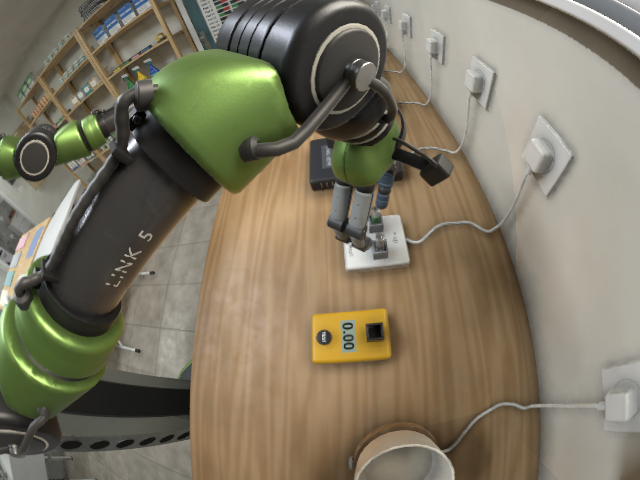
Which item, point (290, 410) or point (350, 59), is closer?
point (350, 59)

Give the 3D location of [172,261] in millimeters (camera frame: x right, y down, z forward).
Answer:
(-1133, 165, 1690)

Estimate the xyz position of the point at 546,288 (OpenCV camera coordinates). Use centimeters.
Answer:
(34.9, 7.5, 26.9)

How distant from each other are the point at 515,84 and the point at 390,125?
1.002 ft

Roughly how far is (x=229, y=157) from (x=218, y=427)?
45.0 cm

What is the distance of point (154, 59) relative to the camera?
1.69 metres

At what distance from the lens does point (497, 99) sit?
320 millimetres

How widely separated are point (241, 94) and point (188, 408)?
3.453 ft

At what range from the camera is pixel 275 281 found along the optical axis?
0.45 m

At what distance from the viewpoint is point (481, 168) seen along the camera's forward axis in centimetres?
44.9

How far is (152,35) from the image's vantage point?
57.14 inches

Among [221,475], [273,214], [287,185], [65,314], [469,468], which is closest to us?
[65,314]

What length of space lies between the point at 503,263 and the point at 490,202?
5.45 inches

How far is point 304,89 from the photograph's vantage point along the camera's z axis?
0.09 meters

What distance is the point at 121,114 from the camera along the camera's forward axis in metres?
0.06

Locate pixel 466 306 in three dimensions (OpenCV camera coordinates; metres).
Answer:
(0.243, 0.110, 0.356)

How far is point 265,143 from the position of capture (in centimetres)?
9.0

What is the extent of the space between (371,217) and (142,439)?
0.87 m

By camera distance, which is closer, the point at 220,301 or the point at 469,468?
the point at 469,468

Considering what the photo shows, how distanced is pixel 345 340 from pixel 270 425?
19.1 cm

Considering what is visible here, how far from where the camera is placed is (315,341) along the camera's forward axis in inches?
14.08

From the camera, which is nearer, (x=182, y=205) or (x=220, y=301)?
(x=182, y=205)

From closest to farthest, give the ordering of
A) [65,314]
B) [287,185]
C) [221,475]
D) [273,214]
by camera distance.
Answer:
[65,314], [221,475], [273,214], [287,185]
